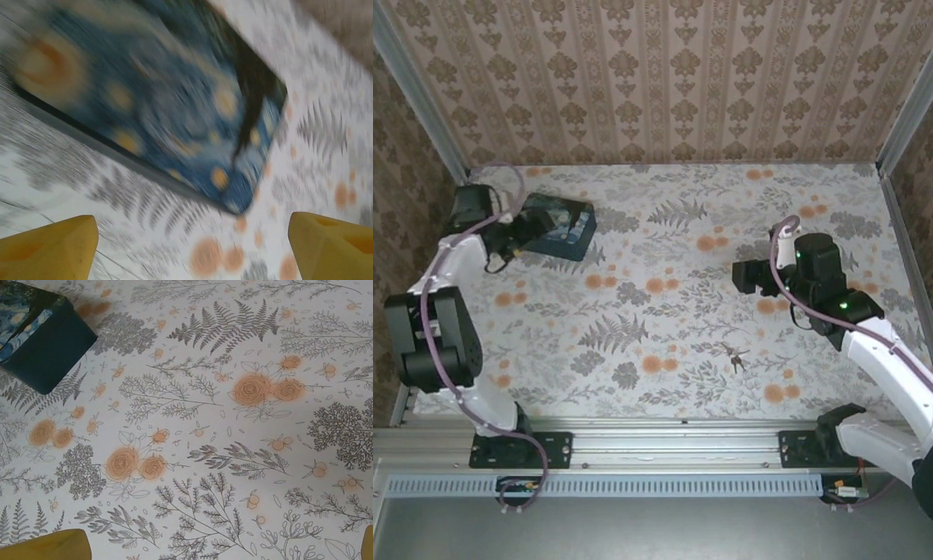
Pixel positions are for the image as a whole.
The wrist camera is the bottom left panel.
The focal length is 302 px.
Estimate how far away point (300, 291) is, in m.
0.403
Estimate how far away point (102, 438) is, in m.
0.374
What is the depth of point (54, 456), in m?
0.382
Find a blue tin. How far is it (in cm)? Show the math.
Position in the image: (27, 334)
Endpoints: (0, 365), (62, 296)
Size in the image = sqrt((62 - 0)^2 + (365 - 296)^2) = 93 px
Physical size ≈ 12.6 cm
Distance = focal length * physical size / size in the image = 302 * 12.6 / 93 = 40.9 cm
